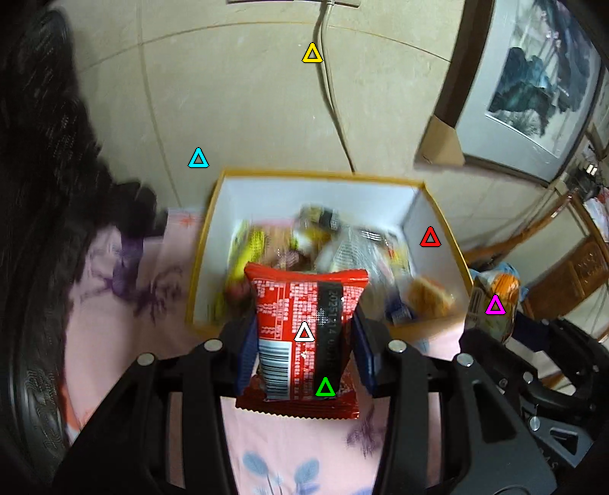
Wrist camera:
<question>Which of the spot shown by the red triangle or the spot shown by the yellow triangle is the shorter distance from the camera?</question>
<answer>spot shown by the yellow triangle</answer>
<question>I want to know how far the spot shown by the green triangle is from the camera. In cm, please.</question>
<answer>10.3</answer>
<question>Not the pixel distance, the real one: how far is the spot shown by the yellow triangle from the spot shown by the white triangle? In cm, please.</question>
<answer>33.1</answer>
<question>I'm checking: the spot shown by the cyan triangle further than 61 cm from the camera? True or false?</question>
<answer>false</answer>
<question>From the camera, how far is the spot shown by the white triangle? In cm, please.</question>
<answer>10.5</answer>
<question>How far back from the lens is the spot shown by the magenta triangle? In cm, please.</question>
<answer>10.0</answer>
